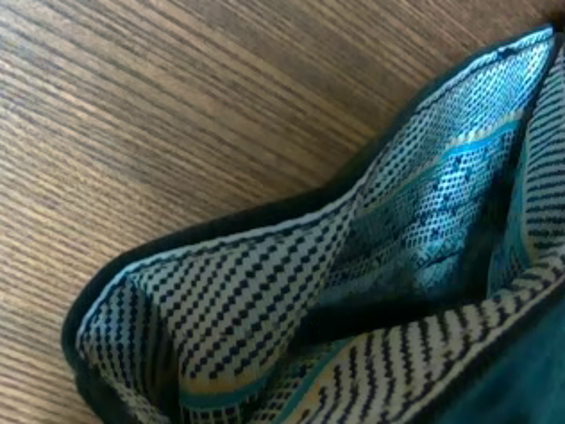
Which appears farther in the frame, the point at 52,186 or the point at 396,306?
the point at 396,306

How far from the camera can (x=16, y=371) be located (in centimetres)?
14.0

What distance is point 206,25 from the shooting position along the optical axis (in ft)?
0.442

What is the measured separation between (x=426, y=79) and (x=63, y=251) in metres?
0.105

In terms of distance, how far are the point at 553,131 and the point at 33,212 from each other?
13.1 centimetres

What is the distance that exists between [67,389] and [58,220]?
4.8cm

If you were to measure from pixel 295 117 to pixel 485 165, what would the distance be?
2.05 inches

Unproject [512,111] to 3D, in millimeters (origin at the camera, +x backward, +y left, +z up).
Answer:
(-164, -60, 26)

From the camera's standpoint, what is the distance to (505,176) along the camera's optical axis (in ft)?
0.541

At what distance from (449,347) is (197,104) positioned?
0.258 feet

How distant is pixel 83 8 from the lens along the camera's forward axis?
0.123 meters

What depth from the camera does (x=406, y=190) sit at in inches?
5.83

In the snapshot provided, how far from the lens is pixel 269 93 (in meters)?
0.146

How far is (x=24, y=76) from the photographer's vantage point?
122 millimetres

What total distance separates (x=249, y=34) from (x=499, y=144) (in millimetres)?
73

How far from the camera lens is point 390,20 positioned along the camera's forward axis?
0.153 m

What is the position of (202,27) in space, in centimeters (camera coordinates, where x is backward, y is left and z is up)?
(-13.4, 1.9, 4.2)

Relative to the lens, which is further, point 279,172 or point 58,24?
point 279,172

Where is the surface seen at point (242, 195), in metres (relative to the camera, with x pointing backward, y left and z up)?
(-0.151, 0.011, 0.004)

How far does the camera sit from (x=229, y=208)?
0.150m

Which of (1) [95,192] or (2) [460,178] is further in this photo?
(2) [460,178]
